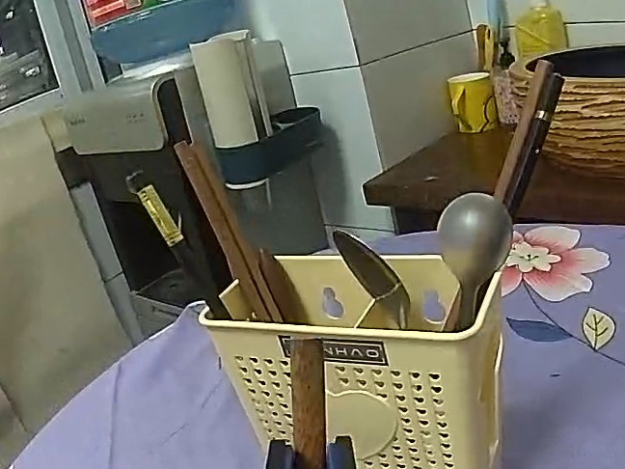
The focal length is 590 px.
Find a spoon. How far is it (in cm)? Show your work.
Pixel: (476, 225)
Edge pixels: (444, 263), (505, 260)
Span in the image = sqrt((505 - 444)^2 + (263 - 260)^2) = 61 px
Real span ≈ 2.9 cm
Distance = focal length * real span / span in the image = 590 * 2.9 / 61 = 28.0 cm
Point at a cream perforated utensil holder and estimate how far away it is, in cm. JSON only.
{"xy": [418, 400], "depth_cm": 26.1}
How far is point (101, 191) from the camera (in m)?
1.064
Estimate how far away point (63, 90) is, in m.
1.061
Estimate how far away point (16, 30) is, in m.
1.020
